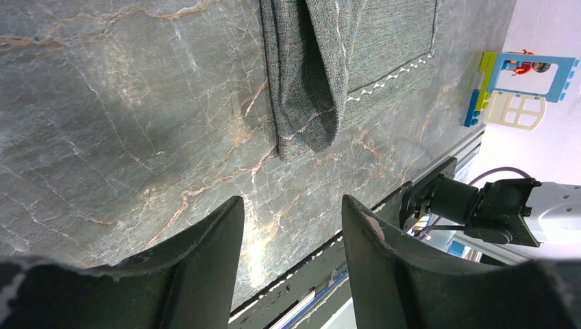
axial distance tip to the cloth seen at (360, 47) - 135 mm
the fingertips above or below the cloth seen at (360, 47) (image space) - below
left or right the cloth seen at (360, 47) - right
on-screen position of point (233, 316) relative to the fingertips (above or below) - below
